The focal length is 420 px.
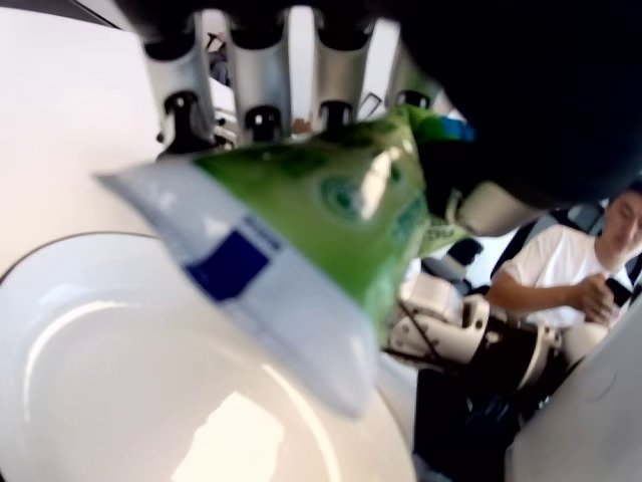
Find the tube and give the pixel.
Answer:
(301, 232)

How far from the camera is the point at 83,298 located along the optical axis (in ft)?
0.43

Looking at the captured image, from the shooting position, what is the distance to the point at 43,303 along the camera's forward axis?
11.5cm

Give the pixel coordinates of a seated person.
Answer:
[562, 270]

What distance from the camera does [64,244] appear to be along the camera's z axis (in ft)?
0.43

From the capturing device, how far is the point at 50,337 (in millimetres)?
113

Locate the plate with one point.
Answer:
(151, 381)

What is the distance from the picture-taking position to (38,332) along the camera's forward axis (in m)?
0.11
